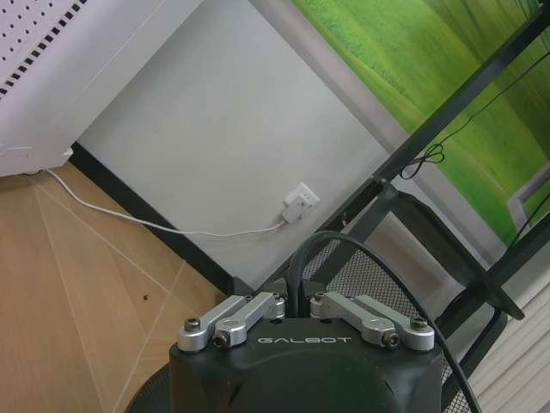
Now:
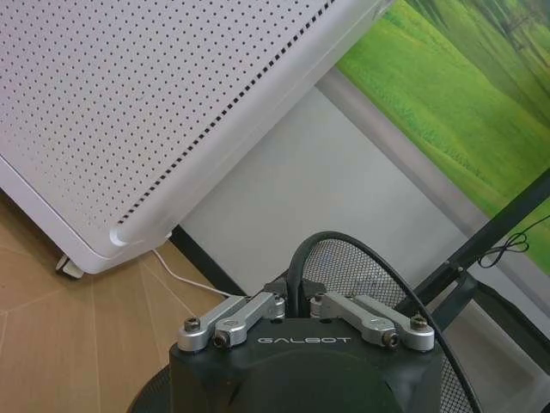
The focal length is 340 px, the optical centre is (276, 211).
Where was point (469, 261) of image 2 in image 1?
[392, 173]
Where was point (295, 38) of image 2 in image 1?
out of view
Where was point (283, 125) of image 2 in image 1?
[200, 31]
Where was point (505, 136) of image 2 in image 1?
[428, 52]
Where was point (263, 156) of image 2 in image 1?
[179, 67]
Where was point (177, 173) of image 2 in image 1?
[56, 50]
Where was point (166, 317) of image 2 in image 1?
[71, 242]
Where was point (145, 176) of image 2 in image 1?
[10, 51]
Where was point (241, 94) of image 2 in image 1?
out of view
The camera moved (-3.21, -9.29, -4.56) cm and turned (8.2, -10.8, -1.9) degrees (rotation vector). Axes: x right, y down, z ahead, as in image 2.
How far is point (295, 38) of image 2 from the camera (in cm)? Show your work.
Same point in image 1: out of view, so can't triangulate
Estimated depth ≈ 54.7 cm
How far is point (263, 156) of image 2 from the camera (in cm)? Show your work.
Same point in image 1: (179, 67)
Lens distortion: small
With the camera's turn undone = (179, 67) rotated by (-8.2, 10.8, 1.9) degrees = (252, 123)
Parallax in y = 123 - 156 = -33 px
Pixels from centre = 123 - 211 = -88 px
Depth = (focal length × move down - pixels from centre × move ahead) / parallax = (340 × (-9.29) - (-88) × (-4.56)) / (-33) = (-3158.6 - 401.28) / (-33) = -3559.88 / (-33) = 107.9 cm
